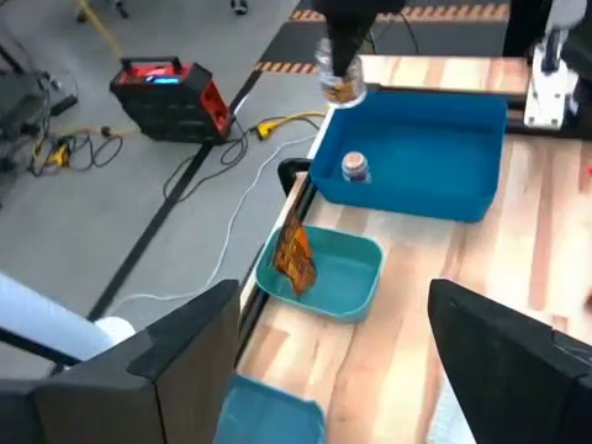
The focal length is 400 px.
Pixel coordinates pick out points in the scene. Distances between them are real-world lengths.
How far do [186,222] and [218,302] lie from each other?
184.2 cm

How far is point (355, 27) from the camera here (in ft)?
1.035

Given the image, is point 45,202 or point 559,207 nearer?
point 559,207

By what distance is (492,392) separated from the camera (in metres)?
0.077

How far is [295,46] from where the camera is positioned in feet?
8.024

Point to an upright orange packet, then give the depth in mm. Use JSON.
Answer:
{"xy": [294, 258], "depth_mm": 499}

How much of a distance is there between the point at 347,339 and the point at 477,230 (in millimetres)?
233

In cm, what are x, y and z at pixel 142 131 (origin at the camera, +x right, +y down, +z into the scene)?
(-85.3, -50.3, 222.4)

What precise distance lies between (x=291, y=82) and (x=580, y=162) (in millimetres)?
1885

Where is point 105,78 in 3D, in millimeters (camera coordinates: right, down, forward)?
(-1361, -1026, 2855)

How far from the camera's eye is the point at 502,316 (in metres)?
0.080

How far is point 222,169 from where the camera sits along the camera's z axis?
200.1cm

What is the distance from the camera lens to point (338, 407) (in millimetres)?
460

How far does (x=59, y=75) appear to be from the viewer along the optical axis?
3.059m

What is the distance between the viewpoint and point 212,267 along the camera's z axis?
1685 millimetres

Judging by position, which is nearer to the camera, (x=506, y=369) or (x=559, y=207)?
(x=506, y=369)

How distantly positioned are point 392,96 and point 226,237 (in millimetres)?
1233

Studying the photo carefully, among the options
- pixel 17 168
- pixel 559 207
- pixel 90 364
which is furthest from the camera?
pixel 17 168
